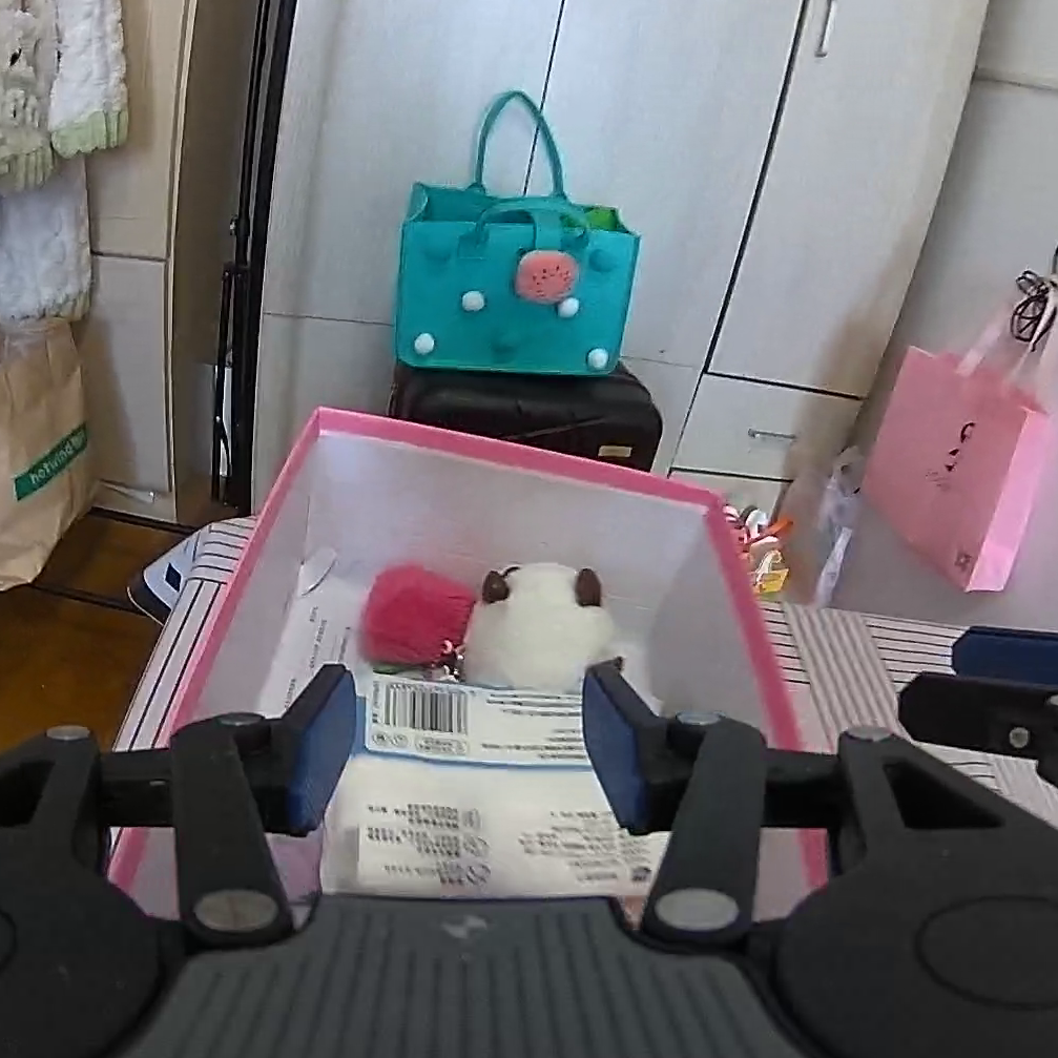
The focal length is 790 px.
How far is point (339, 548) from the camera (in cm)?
41.0
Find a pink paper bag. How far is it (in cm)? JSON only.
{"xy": [956, 467], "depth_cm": 94.2}
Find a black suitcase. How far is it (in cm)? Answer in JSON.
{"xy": [600, 414], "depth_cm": 101.3}
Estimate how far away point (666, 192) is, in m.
1.060
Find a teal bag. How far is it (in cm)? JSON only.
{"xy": [523, 287], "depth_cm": 91.8}
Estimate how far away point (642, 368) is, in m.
1.224
